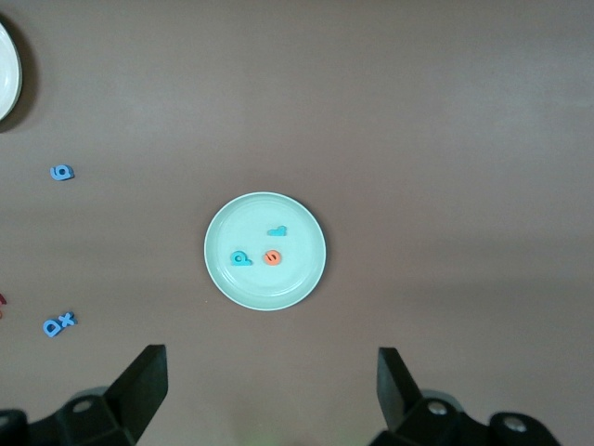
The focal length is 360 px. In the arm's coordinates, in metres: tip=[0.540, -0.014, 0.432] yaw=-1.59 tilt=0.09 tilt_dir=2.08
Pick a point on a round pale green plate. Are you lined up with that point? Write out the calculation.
Round pale green plate: at (248, 225)
Where the gripper would land: (310, 220)
Error right in the picture ≈ -0.103 m
Error up in the picture ≈ -0.010 m
Picture right, in the arm's axes = (cos(yaw), sin(yaw)) = (cos(-1.59), sin(-1.59)) = (-0.019, -1.000)
Picture up, in the arm's axes = (-sin(yaw), cos(yaw)) = (1.000, -0.019)
Move = error right × picture right + error up × picture up = -0.103 × (-0.019, -1.000) + (-0.010) × (1.000, -0.019) = (-0.008, 0.103) m
Goal = tip + move = (0.540, -0.014) + (-0.008, 0.103) = (0.532, 0.089) m
Length of the move = √((-0.008)² + 0.103²) = 0.103 m
Lined up (within 0.02 m)? 0.103 ≥ 0.02, so no
